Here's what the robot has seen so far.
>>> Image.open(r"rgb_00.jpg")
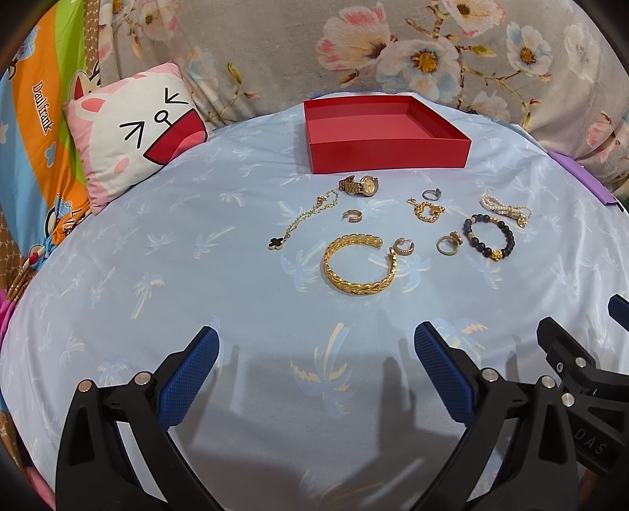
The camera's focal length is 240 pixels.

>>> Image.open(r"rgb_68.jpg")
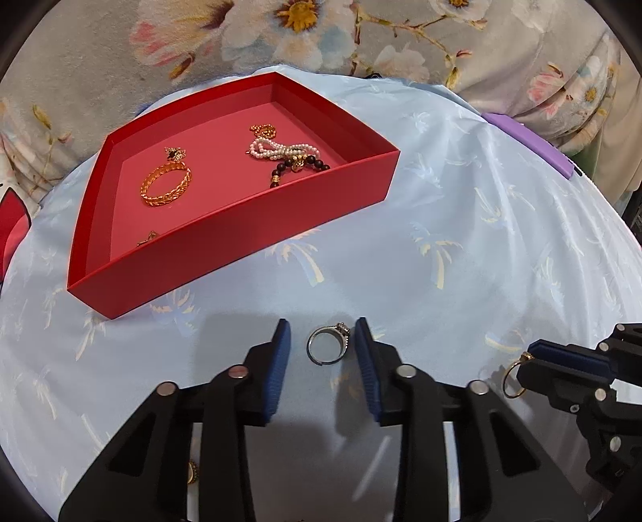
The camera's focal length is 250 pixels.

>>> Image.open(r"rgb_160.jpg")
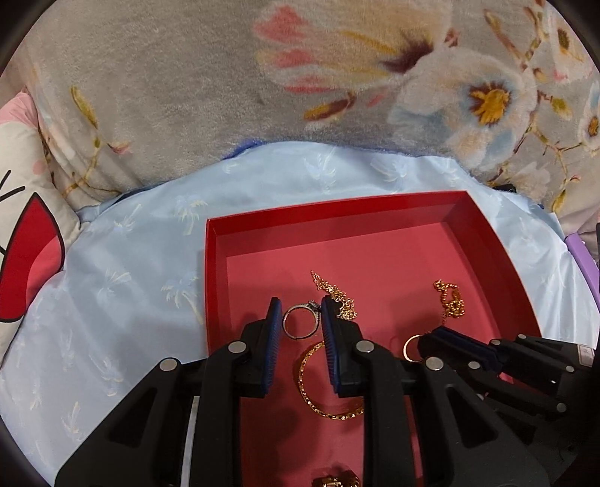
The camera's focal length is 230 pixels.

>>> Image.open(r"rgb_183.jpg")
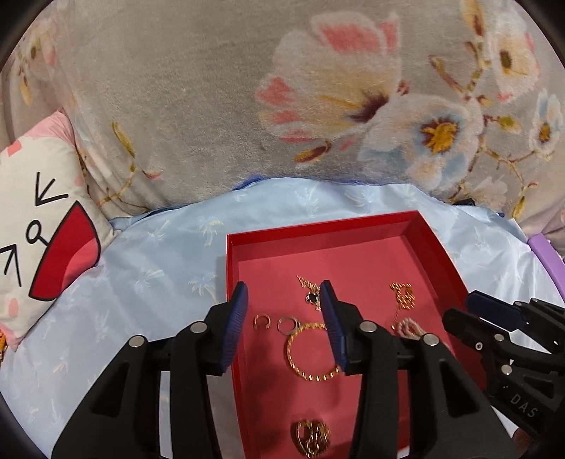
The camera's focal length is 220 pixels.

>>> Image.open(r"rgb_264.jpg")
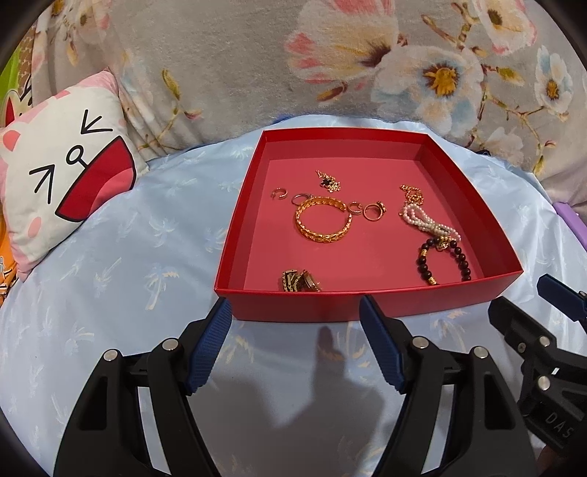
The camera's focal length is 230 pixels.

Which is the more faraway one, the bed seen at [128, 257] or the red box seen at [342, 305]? bed
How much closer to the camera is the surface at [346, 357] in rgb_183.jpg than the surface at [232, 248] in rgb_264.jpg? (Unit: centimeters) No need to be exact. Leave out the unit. 9
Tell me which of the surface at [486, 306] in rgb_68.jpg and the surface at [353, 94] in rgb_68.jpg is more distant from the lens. surface at [353, 94] in rgb_68.jpg
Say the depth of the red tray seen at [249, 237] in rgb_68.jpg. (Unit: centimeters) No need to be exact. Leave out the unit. 15
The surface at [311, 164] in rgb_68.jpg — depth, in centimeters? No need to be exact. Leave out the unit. 21
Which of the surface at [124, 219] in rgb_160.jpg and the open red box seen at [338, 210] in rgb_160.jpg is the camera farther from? surface at [124, 219] in rgb_160.jpg
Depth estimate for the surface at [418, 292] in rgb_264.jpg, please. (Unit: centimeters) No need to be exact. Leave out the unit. 13
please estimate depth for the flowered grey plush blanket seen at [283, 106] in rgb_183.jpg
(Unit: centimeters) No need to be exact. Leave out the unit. 23
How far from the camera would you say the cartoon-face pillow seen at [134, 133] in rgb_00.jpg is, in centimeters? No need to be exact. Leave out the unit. 37
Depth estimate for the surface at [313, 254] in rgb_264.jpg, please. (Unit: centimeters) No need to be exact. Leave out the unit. 20
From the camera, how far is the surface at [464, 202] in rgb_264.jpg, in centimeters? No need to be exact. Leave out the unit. 20
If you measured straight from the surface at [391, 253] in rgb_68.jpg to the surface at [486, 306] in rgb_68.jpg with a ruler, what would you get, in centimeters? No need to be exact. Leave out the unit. 7
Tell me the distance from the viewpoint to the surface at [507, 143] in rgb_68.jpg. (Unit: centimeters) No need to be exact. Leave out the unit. 32
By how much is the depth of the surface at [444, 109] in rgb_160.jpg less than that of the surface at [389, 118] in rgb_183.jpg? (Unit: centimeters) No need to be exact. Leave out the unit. 5
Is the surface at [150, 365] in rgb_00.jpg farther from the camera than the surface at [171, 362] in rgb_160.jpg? Yes.
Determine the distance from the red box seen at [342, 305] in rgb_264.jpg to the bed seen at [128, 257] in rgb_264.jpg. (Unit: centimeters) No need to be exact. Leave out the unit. 24
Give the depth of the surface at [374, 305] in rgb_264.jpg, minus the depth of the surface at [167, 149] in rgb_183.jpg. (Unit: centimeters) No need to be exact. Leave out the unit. -18
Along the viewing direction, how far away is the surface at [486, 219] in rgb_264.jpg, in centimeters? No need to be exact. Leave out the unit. 17
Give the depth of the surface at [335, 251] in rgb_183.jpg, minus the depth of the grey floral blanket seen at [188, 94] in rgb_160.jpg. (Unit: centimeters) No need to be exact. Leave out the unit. 9
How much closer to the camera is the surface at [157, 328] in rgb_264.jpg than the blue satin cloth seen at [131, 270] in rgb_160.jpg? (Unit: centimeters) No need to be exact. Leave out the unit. 3
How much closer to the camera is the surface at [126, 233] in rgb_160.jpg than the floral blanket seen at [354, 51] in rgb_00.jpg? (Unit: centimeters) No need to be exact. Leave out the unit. 20
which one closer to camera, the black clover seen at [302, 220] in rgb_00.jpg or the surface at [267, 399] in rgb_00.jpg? surface at [267, 399] in rgb_00.jpg
